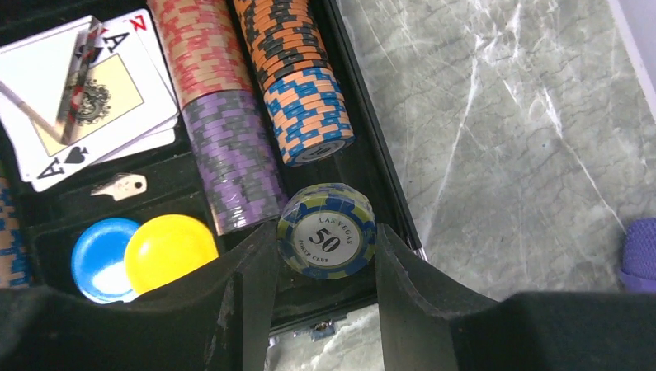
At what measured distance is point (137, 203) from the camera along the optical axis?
0.212 metres

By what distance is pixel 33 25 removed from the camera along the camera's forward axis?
0.195m

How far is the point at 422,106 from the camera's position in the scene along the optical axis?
0.720ft

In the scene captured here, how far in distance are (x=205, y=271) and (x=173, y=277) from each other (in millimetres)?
117

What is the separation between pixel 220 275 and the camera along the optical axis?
0.296 feet

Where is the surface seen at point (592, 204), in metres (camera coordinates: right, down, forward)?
(0.161, 0.012, 0.210)

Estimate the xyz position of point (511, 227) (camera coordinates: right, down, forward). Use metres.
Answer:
(0.110, 0.025, 0.211)

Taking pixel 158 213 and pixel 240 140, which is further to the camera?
pixel 158 213

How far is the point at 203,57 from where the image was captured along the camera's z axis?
0.179 meters

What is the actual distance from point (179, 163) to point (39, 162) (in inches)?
2.78

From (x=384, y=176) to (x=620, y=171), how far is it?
15.2 centimetres

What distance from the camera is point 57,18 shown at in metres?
0.194

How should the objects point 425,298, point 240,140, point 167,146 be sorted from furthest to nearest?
point 167,146 → point 240,140 → point 425,298

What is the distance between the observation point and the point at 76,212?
21.3cm

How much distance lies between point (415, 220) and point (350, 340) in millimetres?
81

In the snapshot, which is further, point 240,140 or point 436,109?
point 436,109

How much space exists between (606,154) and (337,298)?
18.6 cm

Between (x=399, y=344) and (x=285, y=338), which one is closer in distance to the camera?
(x=399, y=344)

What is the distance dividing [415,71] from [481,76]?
4.1 centimetres

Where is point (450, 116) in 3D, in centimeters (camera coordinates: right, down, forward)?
(7.6, -4.2, 21.8)

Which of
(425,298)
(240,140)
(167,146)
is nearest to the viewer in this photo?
(425,298)

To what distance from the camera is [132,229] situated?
0.206m

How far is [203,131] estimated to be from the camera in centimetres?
17.7
